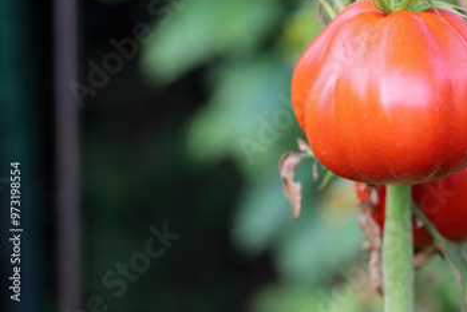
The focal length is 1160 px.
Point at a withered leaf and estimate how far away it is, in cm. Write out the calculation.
Location: (291, 182)
Endpoints: (287, 153), (296, 220)
Size in the image = √((296 - 287)² + (220 - 153)²) = 68 px
Physical size ≈ 3.0 cm
Depth = focal length · physical size / size in the image = 1160 · 3.0 / 68 = 51.2 cm
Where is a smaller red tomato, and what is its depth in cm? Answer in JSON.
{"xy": [455, 198], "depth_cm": 51.5}
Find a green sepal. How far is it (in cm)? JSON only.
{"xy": [442, 7], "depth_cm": 45.7}
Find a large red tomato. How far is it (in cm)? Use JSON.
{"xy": [396, 94], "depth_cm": 42.9}
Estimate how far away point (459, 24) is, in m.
0.454
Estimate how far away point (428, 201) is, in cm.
52.2
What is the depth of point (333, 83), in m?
0.441
